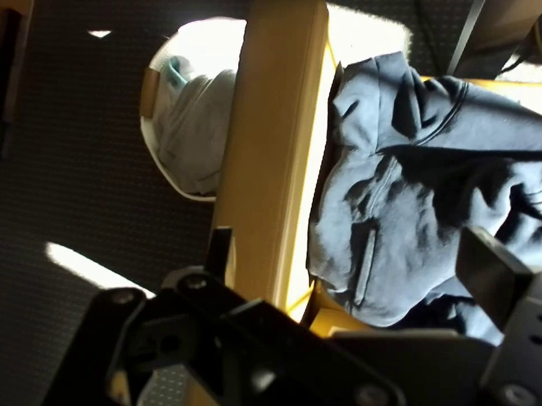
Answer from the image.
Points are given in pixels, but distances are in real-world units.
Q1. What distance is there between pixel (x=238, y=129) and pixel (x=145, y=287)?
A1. 0.933 m.

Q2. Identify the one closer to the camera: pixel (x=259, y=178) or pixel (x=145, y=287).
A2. Pixel (x=259, y=178).

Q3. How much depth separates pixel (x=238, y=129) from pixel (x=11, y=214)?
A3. 0.947 m.

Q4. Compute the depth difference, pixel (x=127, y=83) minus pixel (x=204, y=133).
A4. 0.407 m.

